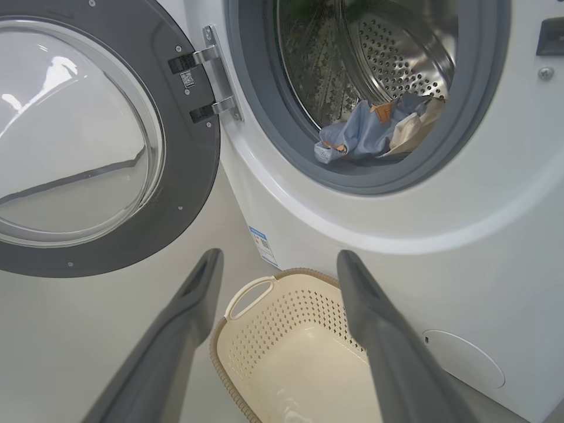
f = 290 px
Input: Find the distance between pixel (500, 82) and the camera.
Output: 8.1 inches
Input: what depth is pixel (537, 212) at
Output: 8.5 inches
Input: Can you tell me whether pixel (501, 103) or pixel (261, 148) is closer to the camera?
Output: pixel (501, 103)
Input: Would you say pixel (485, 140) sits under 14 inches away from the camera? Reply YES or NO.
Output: YES
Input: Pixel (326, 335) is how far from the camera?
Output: 20.5 inches
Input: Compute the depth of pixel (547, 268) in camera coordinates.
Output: 9.1 inches
